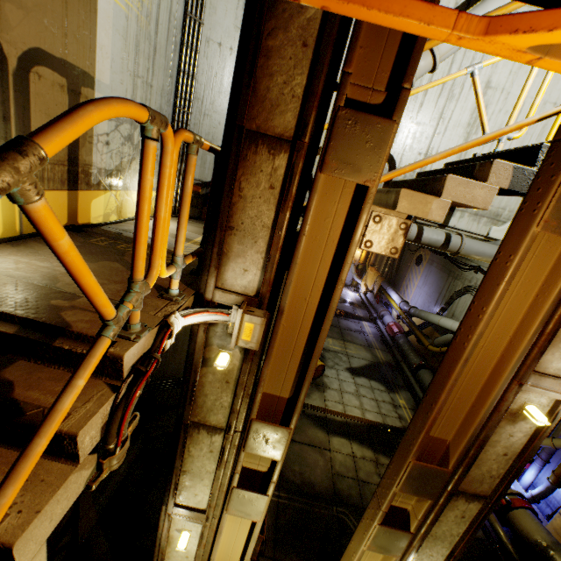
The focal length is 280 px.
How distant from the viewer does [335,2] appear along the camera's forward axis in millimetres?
1491

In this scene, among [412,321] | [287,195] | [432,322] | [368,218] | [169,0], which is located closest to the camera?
[287,195]

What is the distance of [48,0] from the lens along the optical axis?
2625 mm

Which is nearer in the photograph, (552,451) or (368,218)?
(368,218)

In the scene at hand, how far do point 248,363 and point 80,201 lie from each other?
305 cm

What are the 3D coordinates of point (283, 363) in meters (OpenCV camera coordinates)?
(0.03, 0.87, 2.93)

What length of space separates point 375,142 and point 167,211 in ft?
5.21

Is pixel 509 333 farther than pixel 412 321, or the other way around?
pixel 412 321

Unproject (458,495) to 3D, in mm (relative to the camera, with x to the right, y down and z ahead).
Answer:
(2022, 2439, 3180)

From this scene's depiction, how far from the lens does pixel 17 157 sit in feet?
2.71

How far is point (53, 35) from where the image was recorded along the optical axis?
2.75 metres

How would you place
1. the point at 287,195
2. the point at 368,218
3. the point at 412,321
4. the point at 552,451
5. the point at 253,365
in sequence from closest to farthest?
the point at 287,195 → the point at 253,365 → the point at 368,218 → the point at 552,451 → the point at 412,321

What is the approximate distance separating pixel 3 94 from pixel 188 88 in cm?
346

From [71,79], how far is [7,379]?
3209 mm

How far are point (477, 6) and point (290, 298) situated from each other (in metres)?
7.11

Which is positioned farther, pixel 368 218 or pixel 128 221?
pixel 128 221

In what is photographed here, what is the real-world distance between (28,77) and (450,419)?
5378 millimetres

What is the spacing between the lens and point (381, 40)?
2047 mm

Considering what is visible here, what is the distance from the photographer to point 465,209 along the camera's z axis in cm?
761

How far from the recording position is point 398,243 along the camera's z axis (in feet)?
10.2

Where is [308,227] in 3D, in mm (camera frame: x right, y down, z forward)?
(229, -440, 2326)

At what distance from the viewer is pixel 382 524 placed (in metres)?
3.30

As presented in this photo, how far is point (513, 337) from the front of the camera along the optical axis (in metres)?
2.61
